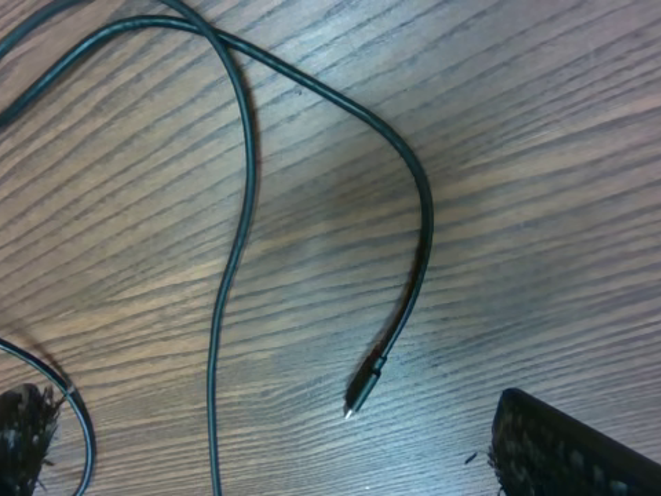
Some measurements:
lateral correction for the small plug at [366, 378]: right
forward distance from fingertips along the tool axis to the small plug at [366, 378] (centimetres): 8.9
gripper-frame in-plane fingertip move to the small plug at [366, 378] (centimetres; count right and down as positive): (4.0, 6.9)
